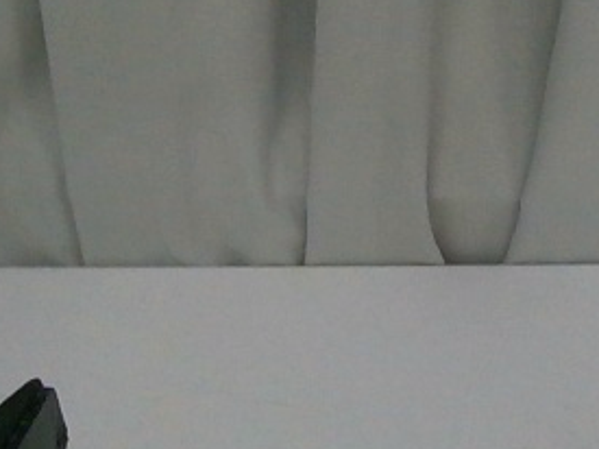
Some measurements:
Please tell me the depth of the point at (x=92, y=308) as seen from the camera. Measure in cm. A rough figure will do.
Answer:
about 50 cm
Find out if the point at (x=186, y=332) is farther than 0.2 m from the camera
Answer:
yep
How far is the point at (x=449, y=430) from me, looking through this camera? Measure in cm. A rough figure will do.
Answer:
about 42 cm
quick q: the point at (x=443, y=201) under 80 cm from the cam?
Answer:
yep
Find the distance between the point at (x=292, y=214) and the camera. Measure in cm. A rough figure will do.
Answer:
about 50 cm
